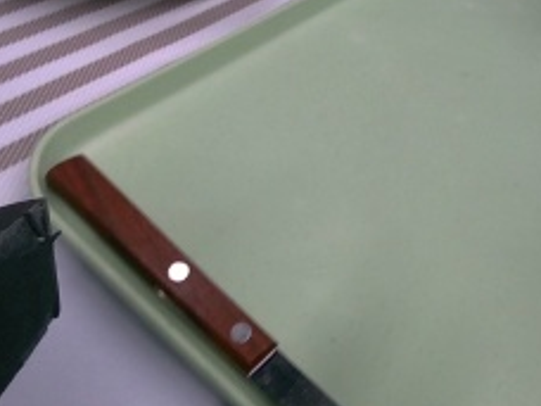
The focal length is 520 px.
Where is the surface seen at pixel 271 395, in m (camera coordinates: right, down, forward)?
(0.000, 0.055, 0.149)

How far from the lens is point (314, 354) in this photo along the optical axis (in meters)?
0.163

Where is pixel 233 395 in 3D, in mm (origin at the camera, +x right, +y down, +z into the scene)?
(-10, 53, 145)

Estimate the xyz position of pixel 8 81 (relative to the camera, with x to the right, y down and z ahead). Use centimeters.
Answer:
(-11.5, -5.3, 22.1)

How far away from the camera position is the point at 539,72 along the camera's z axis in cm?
28.5

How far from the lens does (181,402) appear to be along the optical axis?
15.0cm

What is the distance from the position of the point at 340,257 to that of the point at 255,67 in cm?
11.0

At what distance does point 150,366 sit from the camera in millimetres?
155

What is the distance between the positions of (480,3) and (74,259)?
0.957ft

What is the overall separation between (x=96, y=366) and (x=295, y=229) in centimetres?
8.2

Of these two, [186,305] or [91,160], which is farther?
[91,160]

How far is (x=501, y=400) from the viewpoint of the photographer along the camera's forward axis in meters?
0.163

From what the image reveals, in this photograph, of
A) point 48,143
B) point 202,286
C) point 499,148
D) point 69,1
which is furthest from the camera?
point 69,1

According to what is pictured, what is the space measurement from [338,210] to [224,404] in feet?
0.279

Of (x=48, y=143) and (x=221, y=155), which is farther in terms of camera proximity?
(x=221, y=155)

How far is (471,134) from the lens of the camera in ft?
0.797

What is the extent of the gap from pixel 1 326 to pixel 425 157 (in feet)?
0.633

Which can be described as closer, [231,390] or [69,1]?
[231,390]

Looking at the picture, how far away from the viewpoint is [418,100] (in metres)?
0.252

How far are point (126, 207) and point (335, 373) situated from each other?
0.088 m

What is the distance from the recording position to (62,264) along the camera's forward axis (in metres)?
0.171

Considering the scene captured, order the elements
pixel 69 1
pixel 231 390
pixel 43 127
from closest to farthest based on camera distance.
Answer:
pixel 231 390
pixel 43 127
pixel 69 1

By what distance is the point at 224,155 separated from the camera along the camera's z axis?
0.691ft
